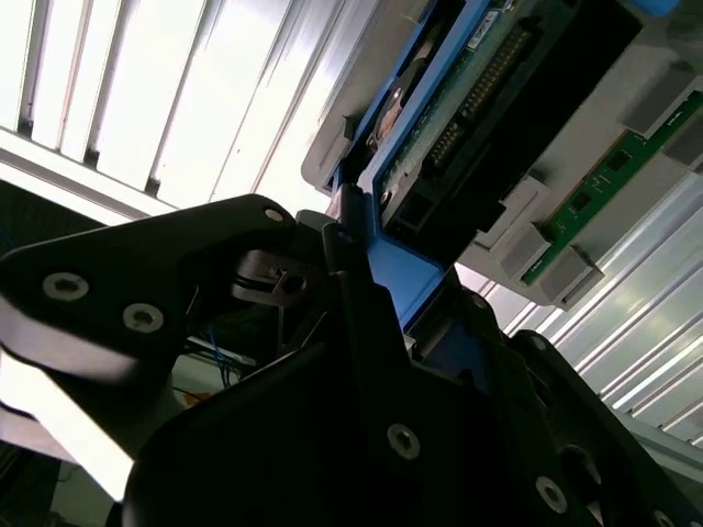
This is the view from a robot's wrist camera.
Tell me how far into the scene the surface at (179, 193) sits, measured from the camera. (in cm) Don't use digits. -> Twenty-nine centimetres
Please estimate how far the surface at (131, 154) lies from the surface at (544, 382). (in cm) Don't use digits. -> Twenty-seven centimetres
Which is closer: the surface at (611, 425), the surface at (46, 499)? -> The surface at (611, 425)
